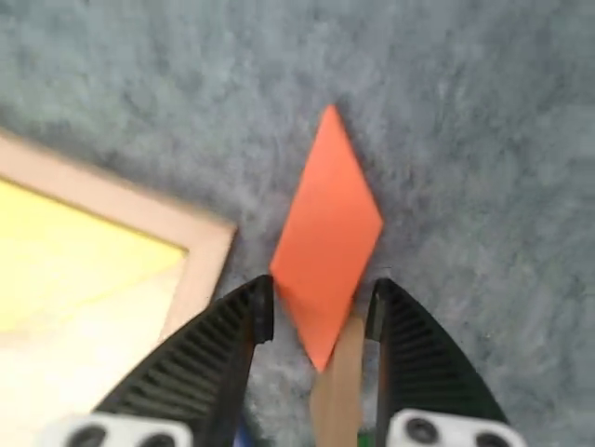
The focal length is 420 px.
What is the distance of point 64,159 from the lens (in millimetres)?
121

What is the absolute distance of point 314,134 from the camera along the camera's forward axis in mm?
121

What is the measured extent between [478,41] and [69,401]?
0.165m

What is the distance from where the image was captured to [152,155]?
12.2 cm

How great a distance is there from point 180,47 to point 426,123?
72mm

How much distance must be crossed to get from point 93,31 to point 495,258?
13.3 centimetres

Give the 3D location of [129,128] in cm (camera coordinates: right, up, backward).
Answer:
(-5.1, 2.7, -12.0)

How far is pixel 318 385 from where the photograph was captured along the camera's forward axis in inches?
5.28

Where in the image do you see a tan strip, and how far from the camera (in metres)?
[337,396], 0.123 metres

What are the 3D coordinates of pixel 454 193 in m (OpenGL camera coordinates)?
(0.044, 0.009, -0.125)

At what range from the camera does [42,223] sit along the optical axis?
0.399ft

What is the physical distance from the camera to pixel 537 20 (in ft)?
0.374

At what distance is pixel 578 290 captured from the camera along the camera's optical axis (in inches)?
5.18

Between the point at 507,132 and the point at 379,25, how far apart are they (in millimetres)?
47

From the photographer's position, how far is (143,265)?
12.5cm

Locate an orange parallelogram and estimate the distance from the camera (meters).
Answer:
(326,232), 0.118 meters
